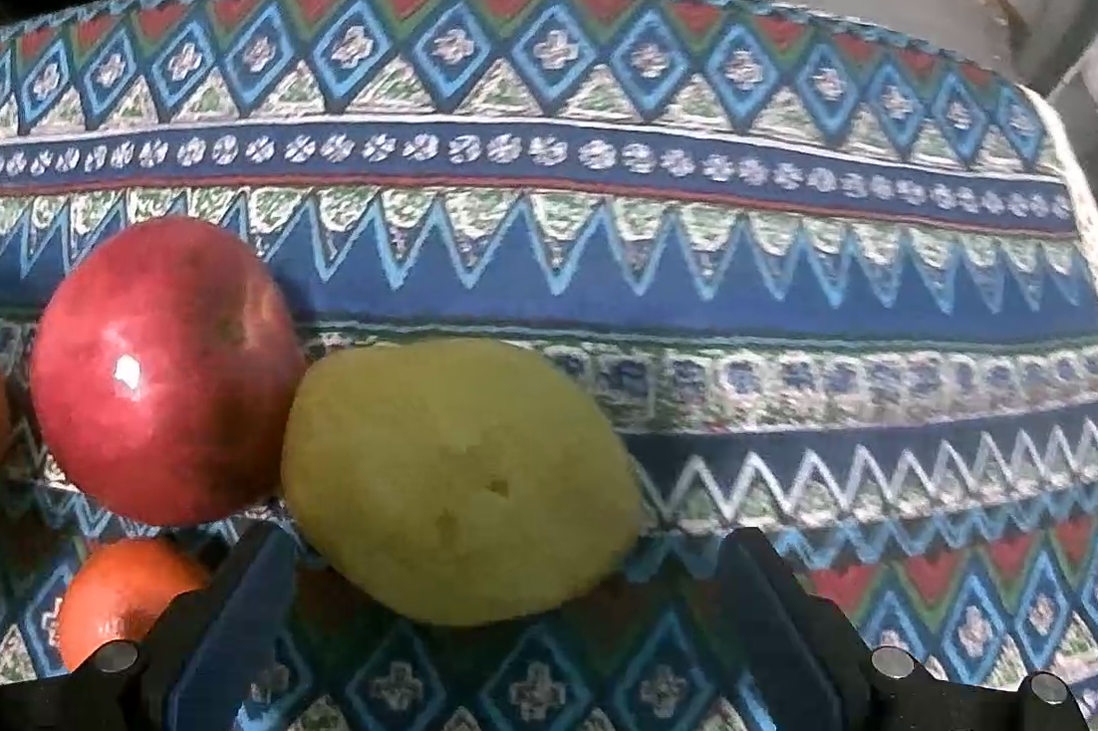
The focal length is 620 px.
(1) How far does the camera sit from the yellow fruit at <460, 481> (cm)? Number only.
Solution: 11.1
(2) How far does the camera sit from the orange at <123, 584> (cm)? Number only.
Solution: 11.5
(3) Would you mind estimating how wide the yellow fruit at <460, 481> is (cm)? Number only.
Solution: 7.2
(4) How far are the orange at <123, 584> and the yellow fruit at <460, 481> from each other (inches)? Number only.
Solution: 3.3
